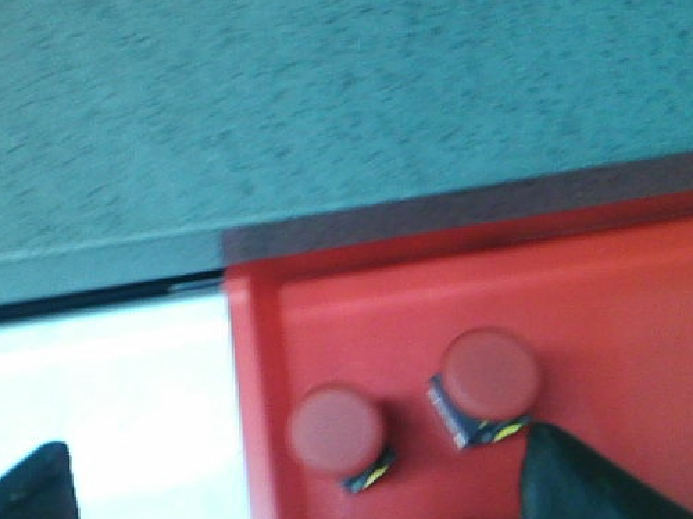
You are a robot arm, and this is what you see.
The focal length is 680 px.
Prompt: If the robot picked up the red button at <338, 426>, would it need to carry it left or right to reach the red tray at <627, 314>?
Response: right

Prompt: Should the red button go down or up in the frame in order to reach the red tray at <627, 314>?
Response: up

